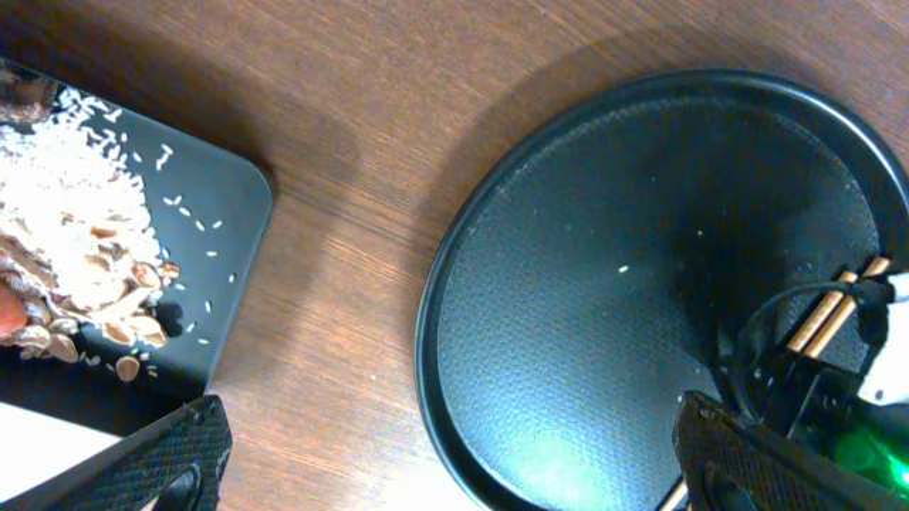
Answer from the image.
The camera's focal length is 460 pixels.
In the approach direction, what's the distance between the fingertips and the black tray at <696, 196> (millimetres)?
approx. 228 millimeters
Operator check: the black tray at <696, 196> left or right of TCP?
right
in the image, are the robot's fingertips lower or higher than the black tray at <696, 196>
lower
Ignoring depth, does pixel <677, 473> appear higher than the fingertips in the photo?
no
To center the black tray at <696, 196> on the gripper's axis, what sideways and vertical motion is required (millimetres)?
right 163 millimeters, down 29 millimeters
